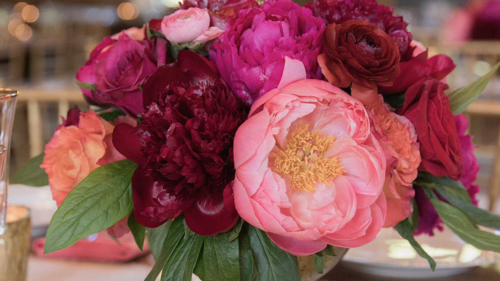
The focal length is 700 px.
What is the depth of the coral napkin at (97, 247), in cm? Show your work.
Opposite edges: (31, 245), (148, 245)
Real size ≈ 15.8 cm
Apparent size = 148 - 31 = 117 px
Depth = focal length · real size / apparent size = 700 · 15.8 / 117 = 94.5 cm
